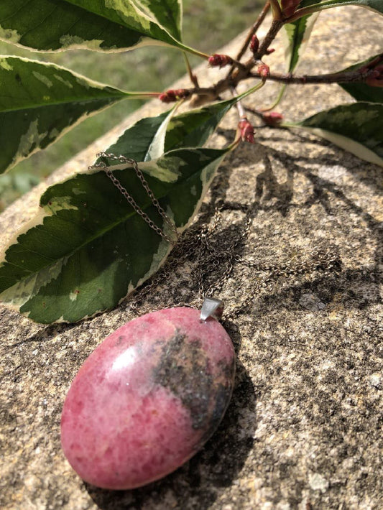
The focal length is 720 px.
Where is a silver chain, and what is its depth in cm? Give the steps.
Pixel: (210, 251)
Endpoints: (89, 167), (333, 269)
Span in pixels = √((333 - 89)² + (269 - 167)²) = 264 px
Real span ≈ 7.0 cm
Distance = focal length · real span / span in pixels = 720 · 7.0 / 264 = 19.1 cm
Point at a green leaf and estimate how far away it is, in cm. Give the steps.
Pixel: (172, 131)
Endpoints: (105, 151), (258, 87)
Span in pixels = √((258 - 105)² + (151 - 87)²) = 166 px
Real span ≈ 4.6 cm
Distance = focal length · real span / span in pixels = 720 · 4.6 / 166 = 20.0 cm
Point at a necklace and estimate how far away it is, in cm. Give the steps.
Pixel: (164, 359)
Endpoints: (101, 485), (242, 207)
Span in pixels = √((242 - 101)² + (485 - 207)²) = 312 px
Real span ≈ 6.9 cm
Distance = focal length · real span / span in pixels = 720 · 6.9 / 312 = 15.9 cm
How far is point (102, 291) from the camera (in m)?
0.181
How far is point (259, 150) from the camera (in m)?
0.223
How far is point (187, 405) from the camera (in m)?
0.154
